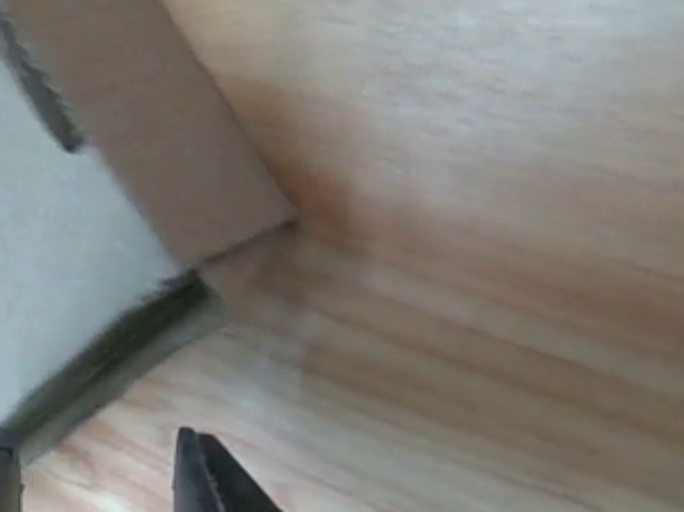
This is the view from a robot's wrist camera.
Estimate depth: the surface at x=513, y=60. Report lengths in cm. 12.1 cm.
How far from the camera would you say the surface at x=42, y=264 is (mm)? 131 mm.
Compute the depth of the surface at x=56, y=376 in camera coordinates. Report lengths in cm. 13.7 cm.
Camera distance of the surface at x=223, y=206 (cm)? 13.2 cm.
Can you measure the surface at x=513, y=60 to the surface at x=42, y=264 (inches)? 2.5 in.
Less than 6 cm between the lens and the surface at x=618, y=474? No.
